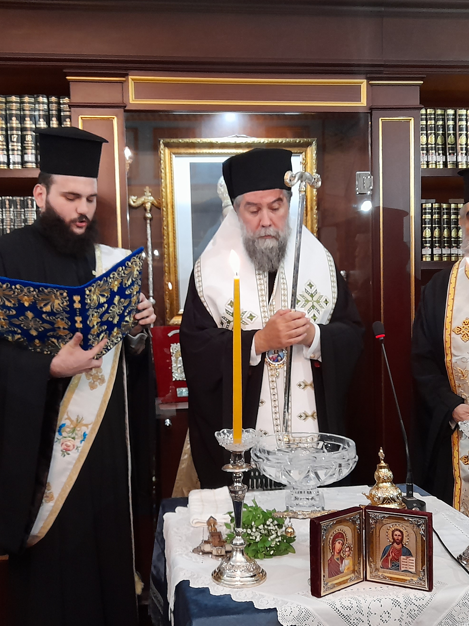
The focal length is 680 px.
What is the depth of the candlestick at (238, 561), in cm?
137.0
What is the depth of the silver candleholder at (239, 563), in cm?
137.0
